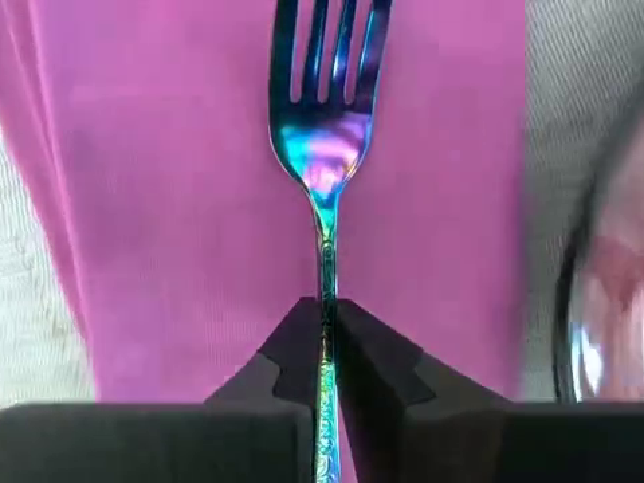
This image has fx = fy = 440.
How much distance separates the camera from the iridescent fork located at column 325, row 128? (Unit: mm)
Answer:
It's about 105 millimeters away.
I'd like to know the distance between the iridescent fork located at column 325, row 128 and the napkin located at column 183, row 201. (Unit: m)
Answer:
Just about 0.042 meters.
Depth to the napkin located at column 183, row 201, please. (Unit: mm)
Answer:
Close to 113 millimeters.
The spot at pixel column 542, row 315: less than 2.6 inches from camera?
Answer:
no
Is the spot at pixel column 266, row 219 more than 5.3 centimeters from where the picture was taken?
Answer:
yes
